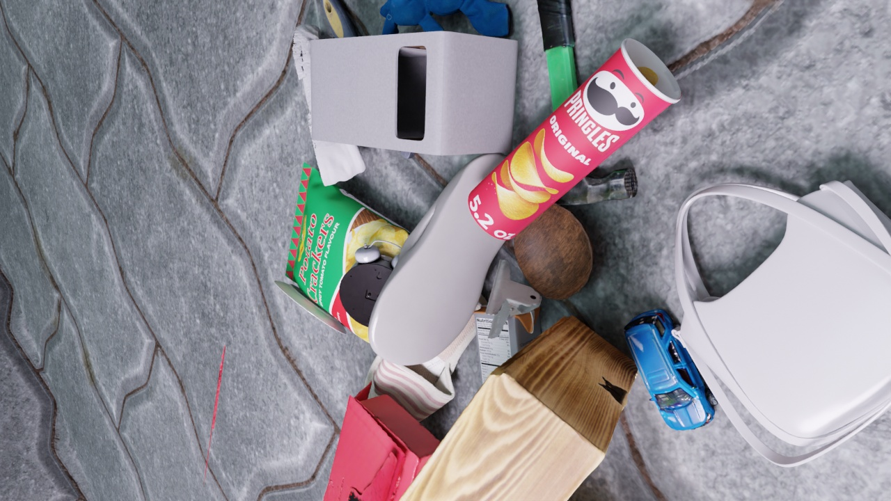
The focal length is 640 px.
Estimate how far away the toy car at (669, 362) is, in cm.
62.2
